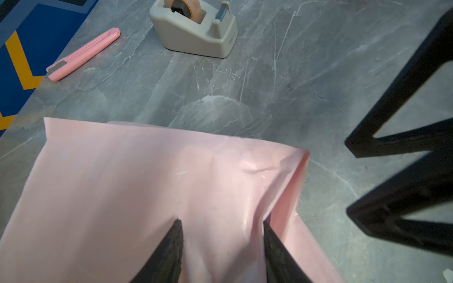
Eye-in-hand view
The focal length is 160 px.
Question: Would an arrow drawn from the gripper pointing toward the pink cutter aim to the left or right?
Answer: left

Question: Relative to the pink cutter, is steering to the right a move away from or toward it?
Answer: away from

